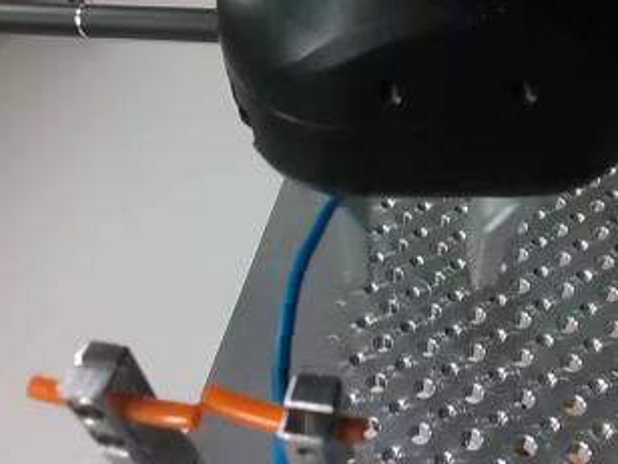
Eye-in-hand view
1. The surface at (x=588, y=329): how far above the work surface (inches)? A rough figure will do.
0
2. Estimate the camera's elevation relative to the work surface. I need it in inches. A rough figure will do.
9
